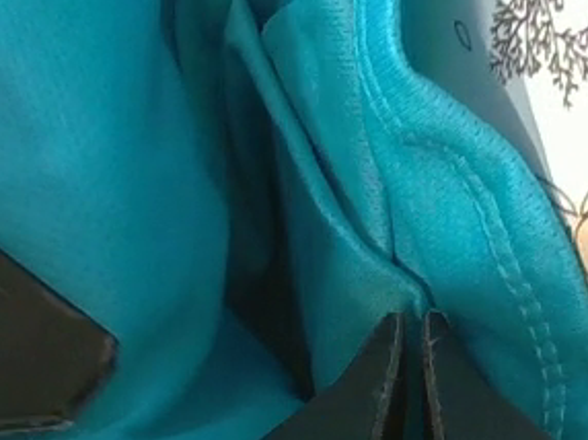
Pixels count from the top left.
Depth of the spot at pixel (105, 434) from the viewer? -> around 0.119 meters
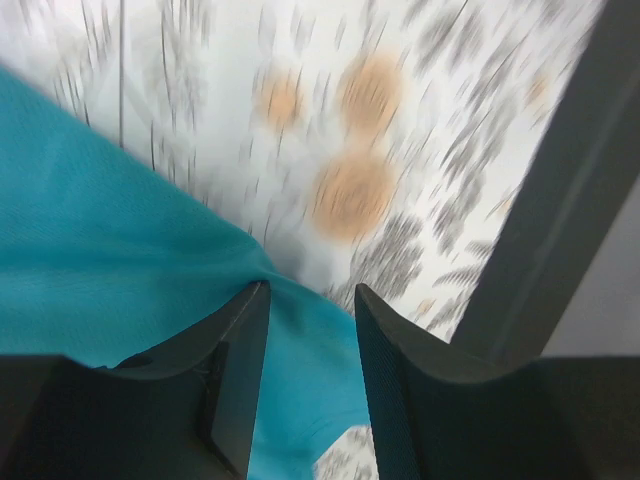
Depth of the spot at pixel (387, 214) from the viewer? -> around 0.185 meters
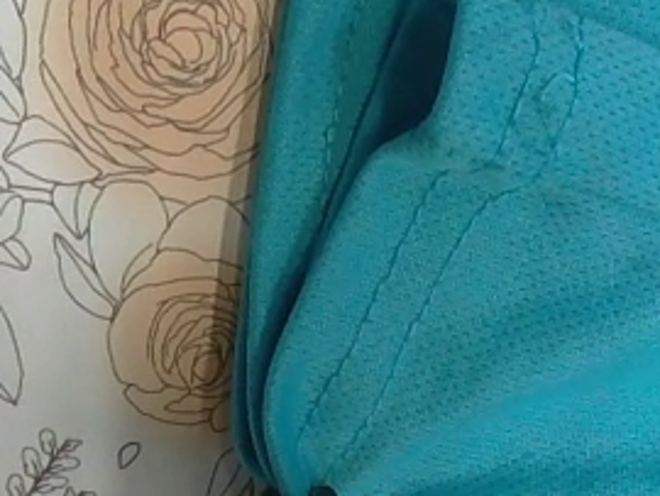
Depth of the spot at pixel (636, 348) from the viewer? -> around 0.151 meters
